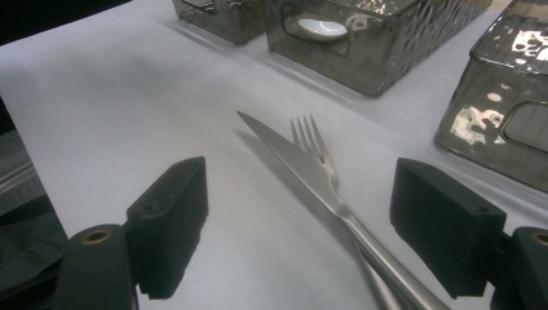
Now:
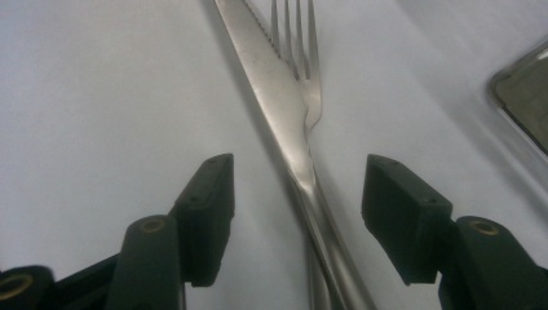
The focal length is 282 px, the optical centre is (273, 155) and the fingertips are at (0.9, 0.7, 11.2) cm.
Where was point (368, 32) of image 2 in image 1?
[351, 132]
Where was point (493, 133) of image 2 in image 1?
[451, 166]
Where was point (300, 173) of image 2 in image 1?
[340, 212]
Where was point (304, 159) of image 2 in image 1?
[340, 204]
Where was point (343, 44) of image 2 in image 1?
[338, 141]
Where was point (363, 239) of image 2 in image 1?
[394, 247]
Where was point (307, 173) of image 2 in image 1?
[345, 212]
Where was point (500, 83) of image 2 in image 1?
[439, 138]
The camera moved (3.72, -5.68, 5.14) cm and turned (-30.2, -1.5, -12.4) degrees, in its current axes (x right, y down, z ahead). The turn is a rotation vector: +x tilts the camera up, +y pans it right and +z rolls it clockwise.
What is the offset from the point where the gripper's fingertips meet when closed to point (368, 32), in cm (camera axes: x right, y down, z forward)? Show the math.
In image 1: (351, 132)
Lens distortion: small
With the camera's turn undone = (351, 132) rotated by (30.2, 1.5, 12.4) degrees = (397, -17)
Shift in y = -17 - 32 = -49 px
Pixels from centre = -17 - 155 = -172 px
Depth = (focal length × move down - pixels from centre × move ahead) / shift = (282 × (-5.68) - (-172) × 5.14) / (-49) = (-1601.76 - (-884.08)) / (-49) = -717.68 / (-49) = 14.6 cm
Right of the camera = (x - centre x) × depth / focal length = (368 - 273) × 14.6 / 282 = 4.9 cm
Down from the camera = (y - centre y) × depth / focal length = (32 - 155) × 14.6 / 282 = -6.4 cm
From the fingertips = (right, down, depth) - fingertips = (4.9, -6.4, 14.6) - (0.9, 0.7, 11.2) = (4.0, -7.1, 3.4) cm
Between the fingers? no
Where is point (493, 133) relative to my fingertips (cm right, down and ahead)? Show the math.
In image 1: (451, 166)
Lens distortion: small
With the camera's turn undone = (451, 166) rotated by (30.2, 1.5, 12.4) degrees = (488, 52)
Shift in y = 52 - 133 = -81 px
Pixels from centre = 52 - 155 = -103 px
Depth = (focal length × move down - pixels from centre × move ahead) / shift = (282 × (-5.68) - (-103) × 5.14) / (-81) = (-1601.76 - (-529.42)) / (-81) = -1072.34 / (-81) = 13.2 cm
Right of the camera = (x - centre x) × depth / focal length = (493 - 273) × 13.2 / 282 = 10.3 cm
Down from the camera = (y - centre y) × depth / focal length = (133 - 155) × 13.2 / 282 = -1.0 cm
From the fingertips = (right, down, depth) - fingertips = (10.3, -1.0, 13.2) - (0.9, 0.7, 11.2) = (9.4, -1.7, 2.0) cm
Between the fingers? no
